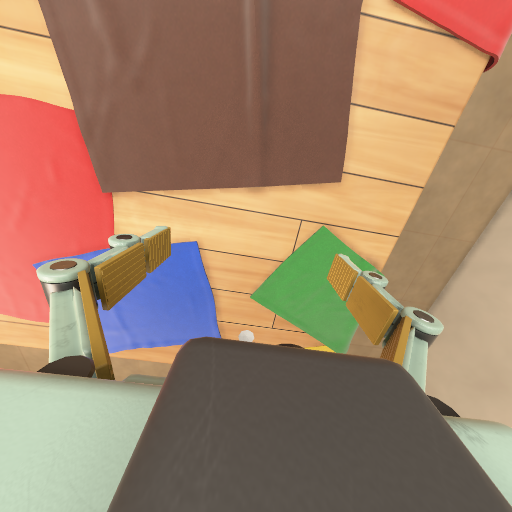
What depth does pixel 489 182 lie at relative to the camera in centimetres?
105.8

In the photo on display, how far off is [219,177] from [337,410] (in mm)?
377

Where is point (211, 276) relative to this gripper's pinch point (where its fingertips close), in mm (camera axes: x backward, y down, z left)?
(-236, 51, 102)

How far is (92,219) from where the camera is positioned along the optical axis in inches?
15.22

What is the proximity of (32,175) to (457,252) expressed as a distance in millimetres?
1964

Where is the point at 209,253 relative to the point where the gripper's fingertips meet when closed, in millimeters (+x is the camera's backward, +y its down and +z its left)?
(-212, -3, 101)

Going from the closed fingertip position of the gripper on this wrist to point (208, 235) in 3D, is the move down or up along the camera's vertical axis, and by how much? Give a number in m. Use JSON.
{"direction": "up", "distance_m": 0.042}

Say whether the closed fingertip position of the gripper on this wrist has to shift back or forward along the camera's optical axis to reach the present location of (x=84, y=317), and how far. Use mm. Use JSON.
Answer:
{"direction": "back", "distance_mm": 128}

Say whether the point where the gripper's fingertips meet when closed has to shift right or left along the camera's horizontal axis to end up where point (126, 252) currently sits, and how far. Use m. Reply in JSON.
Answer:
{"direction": "left", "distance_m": 0.087}

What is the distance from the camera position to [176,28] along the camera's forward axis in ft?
0.88

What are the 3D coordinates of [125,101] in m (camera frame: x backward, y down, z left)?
(-0.304, -0.251, 0.212)

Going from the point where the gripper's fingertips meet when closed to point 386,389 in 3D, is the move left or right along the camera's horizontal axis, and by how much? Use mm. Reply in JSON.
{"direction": "right", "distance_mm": 18}

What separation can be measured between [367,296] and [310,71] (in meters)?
0.35

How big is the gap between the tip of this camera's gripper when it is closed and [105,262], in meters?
0.13

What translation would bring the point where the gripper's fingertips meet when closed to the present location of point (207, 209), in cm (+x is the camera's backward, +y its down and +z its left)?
(-17.3, -9.2, 9.5)

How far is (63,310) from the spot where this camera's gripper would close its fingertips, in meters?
0.15

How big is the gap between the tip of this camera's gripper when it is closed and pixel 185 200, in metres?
0.24

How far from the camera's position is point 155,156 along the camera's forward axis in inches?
13.24

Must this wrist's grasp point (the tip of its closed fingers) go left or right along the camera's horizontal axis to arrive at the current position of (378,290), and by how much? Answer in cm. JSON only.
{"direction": "right", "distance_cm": 9.6}

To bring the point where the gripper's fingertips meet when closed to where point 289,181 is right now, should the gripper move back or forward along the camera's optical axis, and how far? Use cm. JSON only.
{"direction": "forward", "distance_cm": 14.4}
